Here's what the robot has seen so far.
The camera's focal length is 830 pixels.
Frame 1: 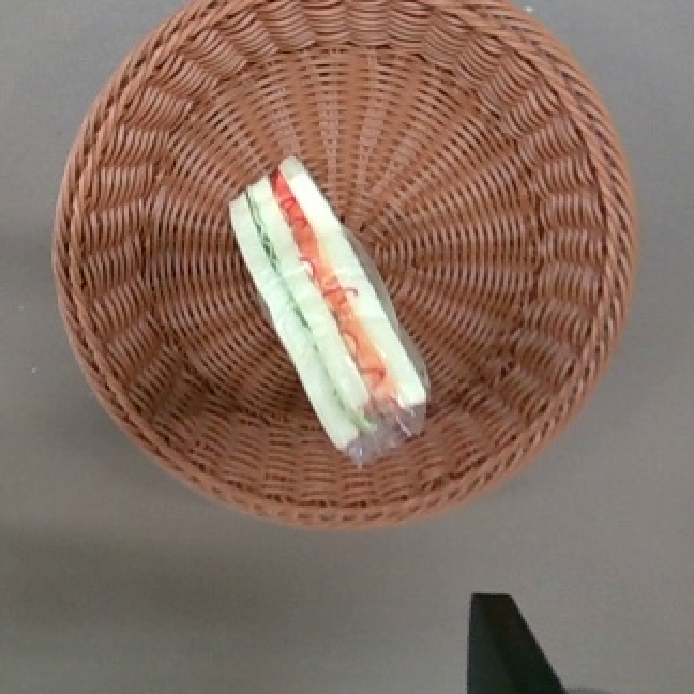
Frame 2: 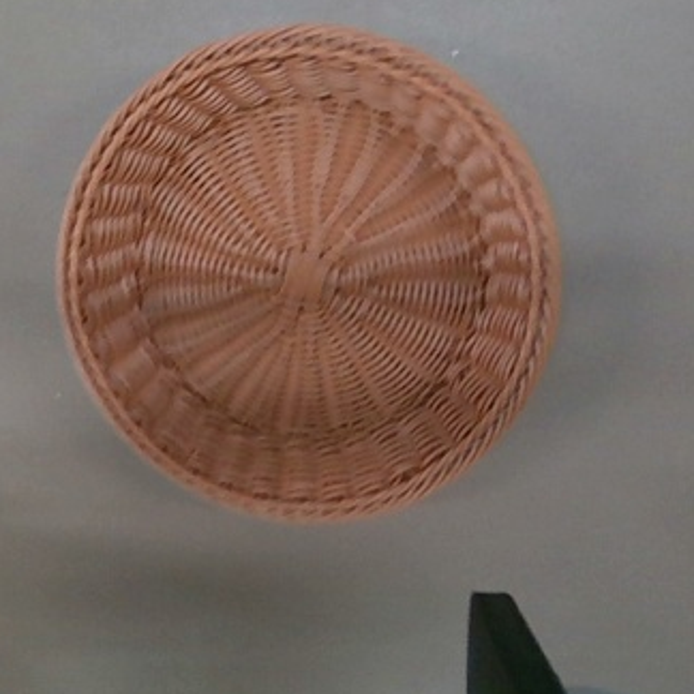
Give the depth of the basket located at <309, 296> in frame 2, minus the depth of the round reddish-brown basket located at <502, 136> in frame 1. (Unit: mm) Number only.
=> 85
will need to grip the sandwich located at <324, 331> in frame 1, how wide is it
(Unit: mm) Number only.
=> 54
